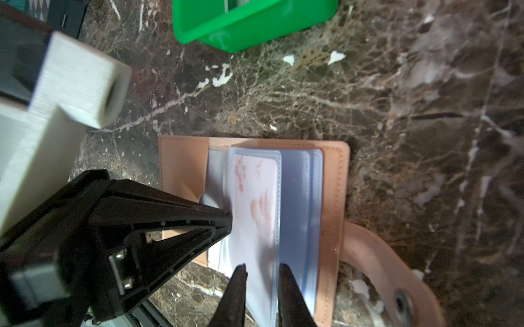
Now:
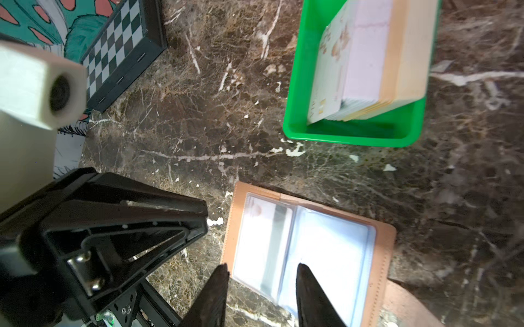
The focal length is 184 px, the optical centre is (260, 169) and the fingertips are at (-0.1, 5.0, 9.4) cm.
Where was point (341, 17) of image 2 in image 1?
out of view
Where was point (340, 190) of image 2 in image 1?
[277, 113]
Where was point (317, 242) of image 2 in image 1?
[254, 190]
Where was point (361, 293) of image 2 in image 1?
[312, 248]
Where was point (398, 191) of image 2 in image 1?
[351, 89]
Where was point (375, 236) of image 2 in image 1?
[322, 164]
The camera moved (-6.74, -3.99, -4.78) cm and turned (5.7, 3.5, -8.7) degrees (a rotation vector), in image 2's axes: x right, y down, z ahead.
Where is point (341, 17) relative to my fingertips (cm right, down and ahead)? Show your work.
In image 1: out of view, so can't triangulate
Estimated depth ~ 15.6 cm
Right of the camera ~ 6.9 cm
Down from the camera ~ -12.2 cm
From the fingertips = (right, down, depth) - fingertips = (6.9, -12.2, 15.6) - (-0.1, 5.0, 9.4) = (7.0, -17.2, 6.2) cm
Is that point where the fingertips would close? no
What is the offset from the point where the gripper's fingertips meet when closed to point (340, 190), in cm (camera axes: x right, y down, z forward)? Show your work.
In image 1: (277, 113)
Lens distortion: small
Corrected for the turn = (277, 113) rotated by (-5.7, -3.5, 8.7) degrees = (272, 135)
Disparity in x = 272 - 340 = -68 px
Pixels from centre = 272 - 260 = 12 px
Depth = (focal length * move right - pixels from centre * move ahead) / disparity = (184 * (-6.74) - 12 * (-4.78)) / (-68) = (-1240.16 - (-57.36)) / (-68) = -1182.8 / (-68) = 17.4 cm
Right of the camera ~ 7.6 cm
Down from the camera ~ 1.8 cm
From the fingertips = (right, down, depth) - fingertips = (7.6, 1.8, 17.4) - (-0.1, 5.0, 9.4) = (7.7, -3.2, 8.0) cm
Is that point where the fingertips would close? no
